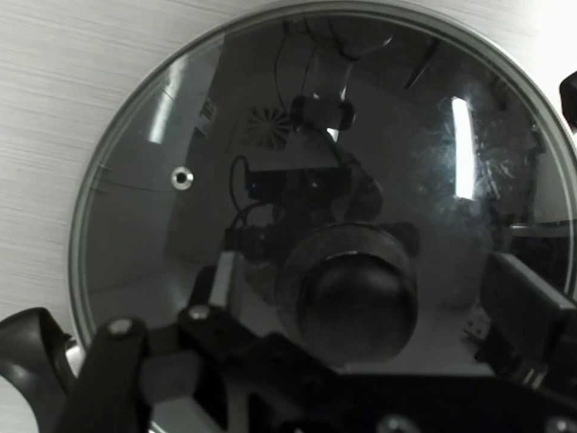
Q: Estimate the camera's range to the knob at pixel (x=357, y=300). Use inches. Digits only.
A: 6.6
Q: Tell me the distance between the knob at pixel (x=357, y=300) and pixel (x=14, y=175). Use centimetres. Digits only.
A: 26.8
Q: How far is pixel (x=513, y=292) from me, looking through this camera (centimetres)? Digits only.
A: 14.3
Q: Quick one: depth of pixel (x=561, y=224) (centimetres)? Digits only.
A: 21.4
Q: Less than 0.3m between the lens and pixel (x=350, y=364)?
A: yes
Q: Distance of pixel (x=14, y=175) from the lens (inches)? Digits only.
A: 12.1
